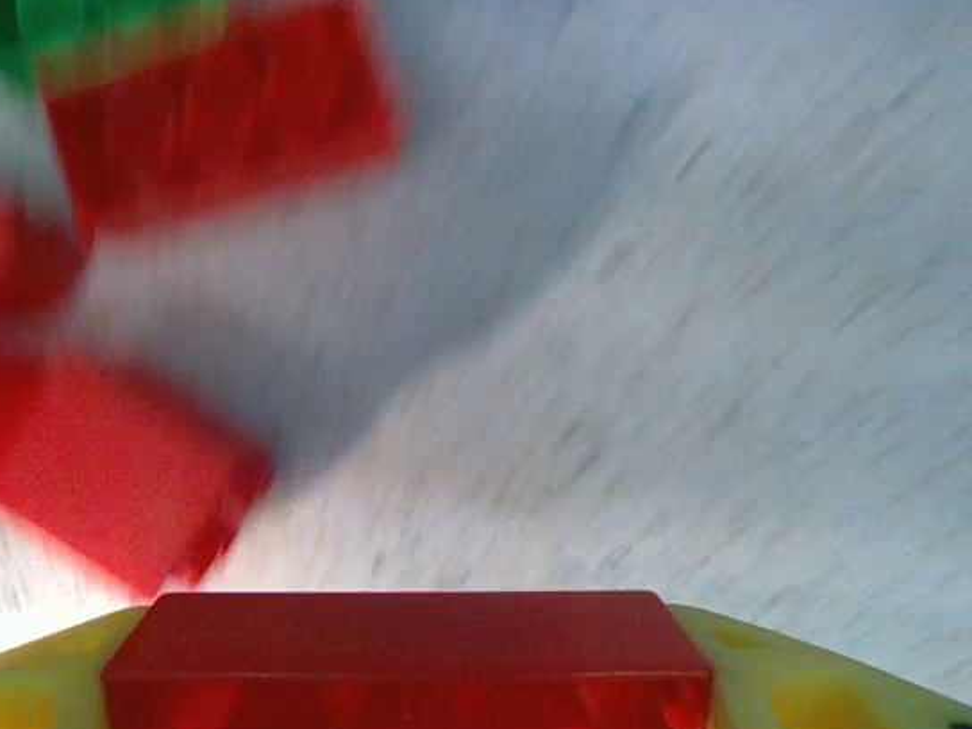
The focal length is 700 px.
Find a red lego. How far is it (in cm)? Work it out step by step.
Location: (315, 701)
Edges: (108, 703), (708, 703)
Size in the image = 708 - 108 = 600 px
Physical size: about 6.5 cm
Distance from the camera = focal length * physical size / size in the image = 700 * 6.5 / 600 = 7.6 cm
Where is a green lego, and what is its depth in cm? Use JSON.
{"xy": [33, 4], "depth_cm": 13.3}
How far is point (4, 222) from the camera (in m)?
0.13
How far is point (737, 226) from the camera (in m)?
0.15
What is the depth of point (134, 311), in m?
0.16
